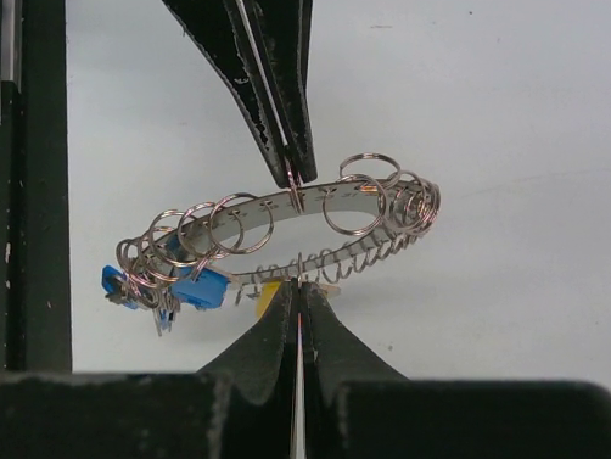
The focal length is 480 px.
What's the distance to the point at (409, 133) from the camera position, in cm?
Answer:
The point at (409, 133) sits about 47.6 cm away.
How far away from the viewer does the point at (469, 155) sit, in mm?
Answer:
Roughly 485 mm from the viewpoint.
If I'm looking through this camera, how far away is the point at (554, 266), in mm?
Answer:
466 mm.
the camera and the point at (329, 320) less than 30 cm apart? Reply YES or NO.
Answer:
YES
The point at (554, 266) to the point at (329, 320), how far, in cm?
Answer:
43.1 cm
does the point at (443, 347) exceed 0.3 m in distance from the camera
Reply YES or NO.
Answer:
YES
